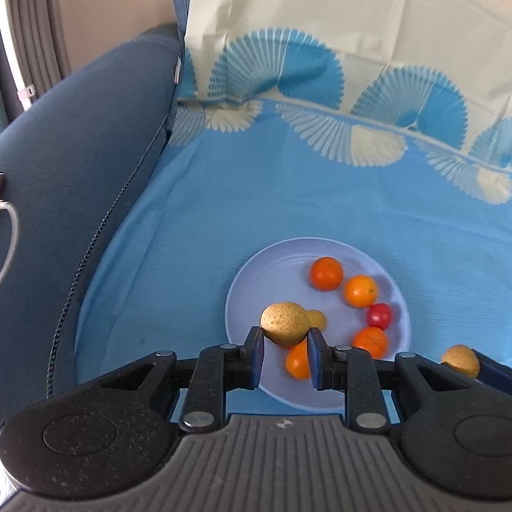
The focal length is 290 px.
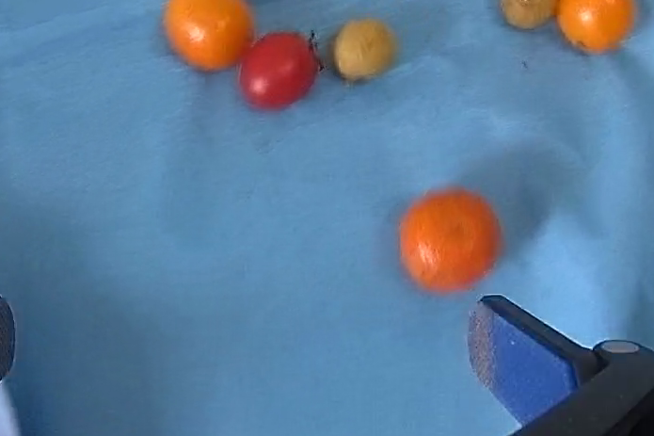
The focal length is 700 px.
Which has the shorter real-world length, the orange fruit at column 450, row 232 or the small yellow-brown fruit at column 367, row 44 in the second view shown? small yellow-brown fruit
